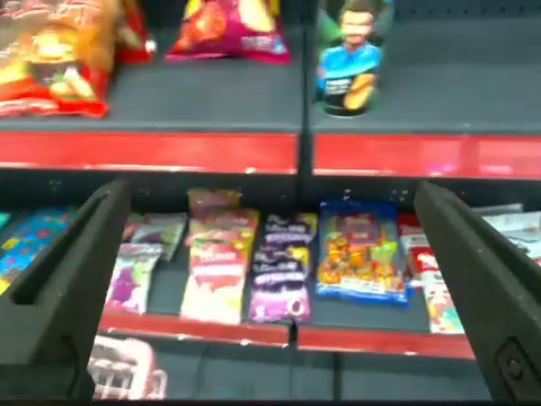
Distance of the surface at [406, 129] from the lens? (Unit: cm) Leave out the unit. 35.2
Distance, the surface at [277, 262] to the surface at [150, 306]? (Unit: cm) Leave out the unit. 26.2
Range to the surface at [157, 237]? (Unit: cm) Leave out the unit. 79.5
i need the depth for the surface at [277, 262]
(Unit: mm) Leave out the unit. 735
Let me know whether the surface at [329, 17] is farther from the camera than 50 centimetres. No.
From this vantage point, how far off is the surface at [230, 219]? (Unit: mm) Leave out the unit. 816
